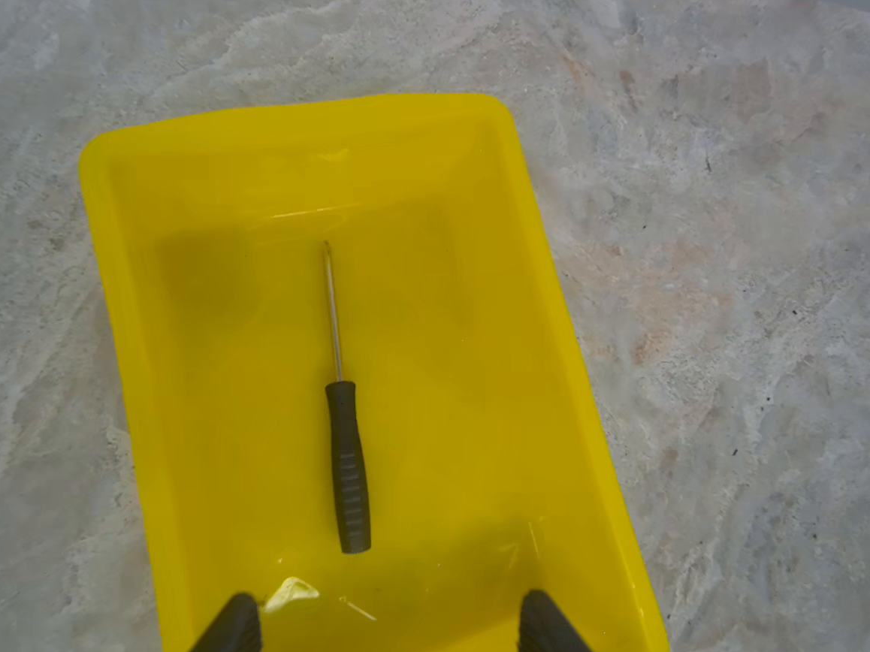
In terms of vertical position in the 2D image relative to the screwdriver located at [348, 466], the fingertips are further down.
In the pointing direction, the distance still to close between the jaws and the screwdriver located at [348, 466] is 12.8cm.
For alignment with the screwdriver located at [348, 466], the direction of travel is left.
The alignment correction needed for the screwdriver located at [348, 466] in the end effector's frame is 1.9cm to the left and 7.8cm down.
